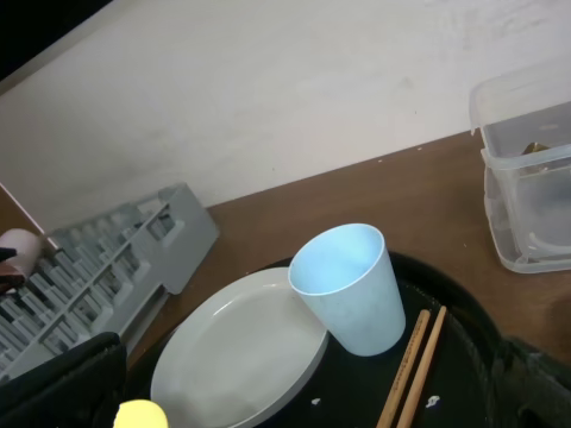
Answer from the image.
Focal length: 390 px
1. Determine how far the end effector tips are from the round black tray located at 349,384.
0.22 metres
2. In image terms, is the light-blue cup located at 362,304 left of the end effector? (Y/N)
N
3. How far away is the plate located at 243,352 from the hand's fingertips?
0.30 metres
4. please estimate depth for the light-blue cup located at 362,304
0.27 metres
